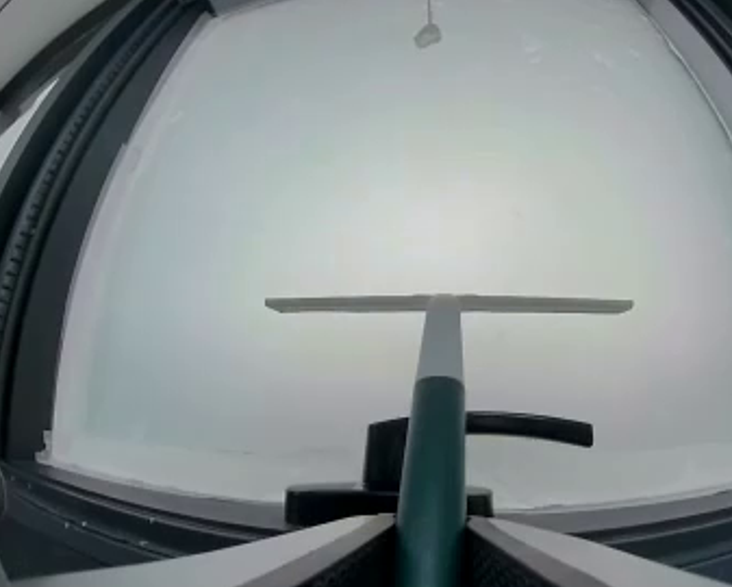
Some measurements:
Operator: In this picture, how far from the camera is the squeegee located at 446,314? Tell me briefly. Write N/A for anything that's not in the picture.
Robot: I'd estimate 5.9 inches.
